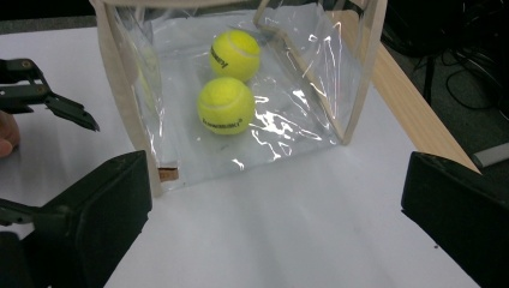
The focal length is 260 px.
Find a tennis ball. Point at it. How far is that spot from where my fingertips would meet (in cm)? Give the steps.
Where the fingertips would meet: at (274, 159), depth ≈ 11.2 cm
Tennis ball: at (225, 105), depth ≈ 27.6 cm
Ahead = object depth - fingertip depth = 27.6 - 11.2 = 16.4 cm
Right of the fingertips ≈ -3.9 cm
Down from the fingertips ≈ -4.7 cm
Straight-line distance = sqrt(ahead^2 + right^2 + down^2) = sqrt(16.4^2 + (-3.9)^2 + (-4.7)^2) = 17.5 cm
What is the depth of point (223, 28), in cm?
39.1
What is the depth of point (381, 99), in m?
0.394
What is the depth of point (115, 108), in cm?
32.0
